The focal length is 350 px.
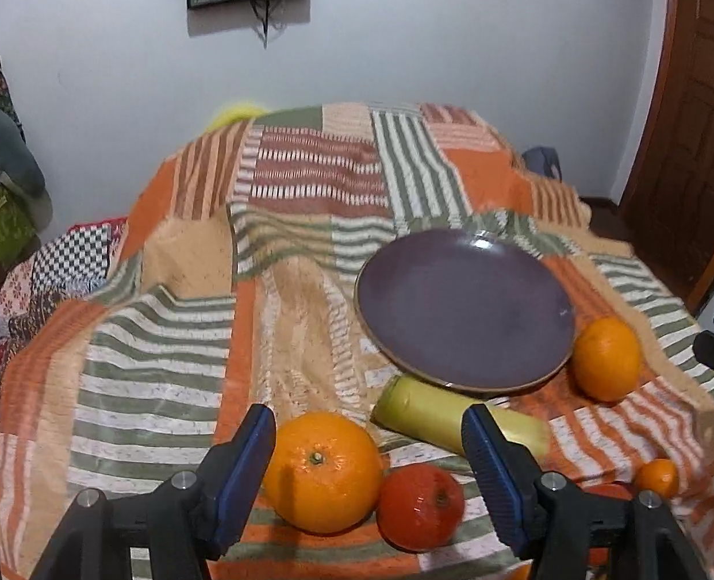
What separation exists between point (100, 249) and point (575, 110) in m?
1.976

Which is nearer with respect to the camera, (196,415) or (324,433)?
(324,433)

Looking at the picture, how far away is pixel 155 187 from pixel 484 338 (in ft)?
1.581

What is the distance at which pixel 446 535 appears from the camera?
13.7 cm

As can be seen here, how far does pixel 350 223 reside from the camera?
0.400 metres

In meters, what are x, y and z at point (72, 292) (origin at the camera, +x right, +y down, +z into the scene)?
(-0.580, -0.010, 0.546)

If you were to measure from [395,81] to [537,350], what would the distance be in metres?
1.236

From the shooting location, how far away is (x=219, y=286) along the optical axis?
334 millimetres

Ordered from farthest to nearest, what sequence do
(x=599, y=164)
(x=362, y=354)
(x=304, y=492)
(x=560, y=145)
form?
(x=599, y=164), (x=560, y=145), (x=362, y=354), (x=304, y=492)

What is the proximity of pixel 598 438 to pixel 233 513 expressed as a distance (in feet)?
0.754

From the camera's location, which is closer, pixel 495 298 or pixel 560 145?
pixel 495 298

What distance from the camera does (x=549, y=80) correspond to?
1240 mm

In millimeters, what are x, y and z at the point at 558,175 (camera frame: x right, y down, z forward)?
(865, -519, 1301)

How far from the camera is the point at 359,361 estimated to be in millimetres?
249

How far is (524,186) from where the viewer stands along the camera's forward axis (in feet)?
1.496

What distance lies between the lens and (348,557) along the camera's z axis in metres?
0.145

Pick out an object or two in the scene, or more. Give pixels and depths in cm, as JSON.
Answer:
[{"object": "patchwork bedspread", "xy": [162, 352], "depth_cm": 24.7}, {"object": "empty purple plate", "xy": [464, 308], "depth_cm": 29.4}, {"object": "red tomato-like fruit", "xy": [419, 505], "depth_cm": 14.0}]

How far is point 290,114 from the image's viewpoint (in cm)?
53.1
